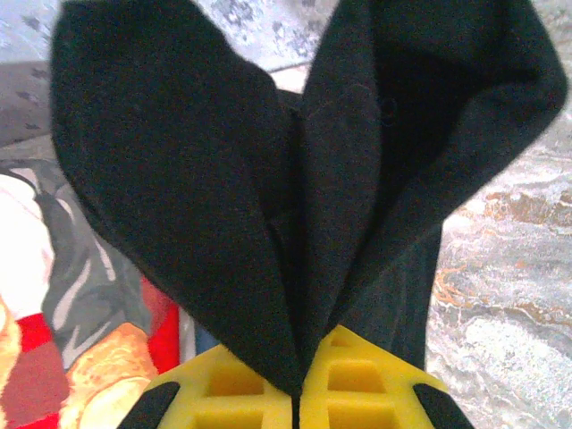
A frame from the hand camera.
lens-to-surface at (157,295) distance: 241 millimetres
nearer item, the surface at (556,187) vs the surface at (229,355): The surface at (229,355)
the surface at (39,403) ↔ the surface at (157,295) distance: 88 millimetres
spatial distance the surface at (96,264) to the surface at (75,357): 59 millimetres
